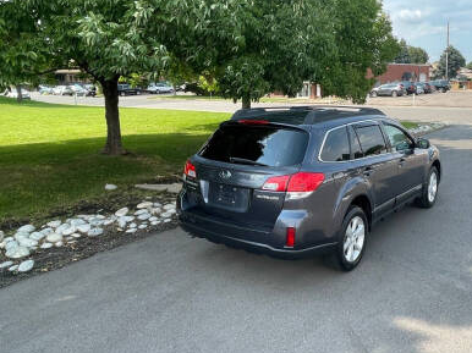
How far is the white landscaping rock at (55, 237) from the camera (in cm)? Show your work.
Opposite edges: (46, 240), (61, 234)
Real size ≈ 21.7 cm
Size in the image = √((61 − 46)² + (240 − 234)²) = 16 px
Focal length ≈ 420 px
Depth = focal length × real size ÷ size in the image = 420 × 21.7 ÷ 16 = 569.6 cm
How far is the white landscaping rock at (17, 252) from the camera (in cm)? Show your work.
Opposite edges: (5, 253), (30, 252)
Real size ≈ 29.7 cm
Size in the image = √((30 − 5)² + (253 − 252)²) = 25 px
Depth = focal length × real size ÷ size in the image = 420 × 29.7 ÷ 25 = 499.0 cm
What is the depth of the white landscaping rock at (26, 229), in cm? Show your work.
Opposite edges: (17, 229), (34, 229)
Real size ≈ 23.7 cm
Size in the image = 34 − 17 = 17 px
Depth = focal length × real size ÷ size in the image = 420 × 23.7 ÷ 17 = 585.5 cm
